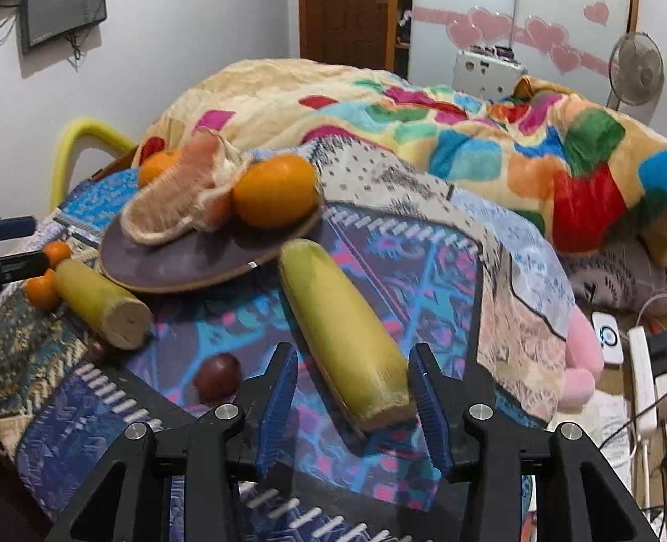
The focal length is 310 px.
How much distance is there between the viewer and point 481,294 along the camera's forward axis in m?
0.192

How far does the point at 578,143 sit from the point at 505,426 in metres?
0.619

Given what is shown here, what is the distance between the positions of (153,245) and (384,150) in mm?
346

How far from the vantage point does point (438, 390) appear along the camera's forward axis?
0.281ft

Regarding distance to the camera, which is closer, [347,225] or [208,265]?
[208,265]

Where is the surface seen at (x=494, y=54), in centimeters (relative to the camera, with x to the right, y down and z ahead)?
(83.0, -115.8, 120.2)

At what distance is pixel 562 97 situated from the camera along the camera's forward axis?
19.57 inches

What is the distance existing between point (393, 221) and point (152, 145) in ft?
2.304

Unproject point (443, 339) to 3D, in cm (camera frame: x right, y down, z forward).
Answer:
(6.1, 3.8, 16.4)

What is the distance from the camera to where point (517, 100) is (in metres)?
0.796

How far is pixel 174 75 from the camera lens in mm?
1299

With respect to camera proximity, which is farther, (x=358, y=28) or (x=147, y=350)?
(x=358, y=28)

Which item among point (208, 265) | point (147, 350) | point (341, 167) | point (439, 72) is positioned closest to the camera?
point (147, 350)

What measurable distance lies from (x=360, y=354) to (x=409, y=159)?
399 mm

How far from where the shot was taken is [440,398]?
0.081 meters

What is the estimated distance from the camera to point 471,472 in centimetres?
6.0

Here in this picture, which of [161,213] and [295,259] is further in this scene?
[161,213]

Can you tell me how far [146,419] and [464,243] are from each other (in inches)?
9.42

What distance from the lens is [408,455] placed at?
0.393ft

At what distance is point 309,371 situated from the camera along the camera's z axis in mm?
155

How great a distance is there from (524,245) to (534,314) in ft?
0.338

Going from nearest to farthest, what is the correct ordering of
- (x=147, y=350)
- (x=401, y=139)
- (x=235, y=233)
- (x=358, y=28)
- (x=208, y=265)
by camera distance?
(x=147, y=350)
(x=208, y=265)
(x=235, y=233)
(x=401, y=139)
(x=358, y=28)

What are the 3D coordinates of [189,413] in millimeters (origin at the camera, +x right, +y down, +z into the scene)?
(-74, 71, 136)
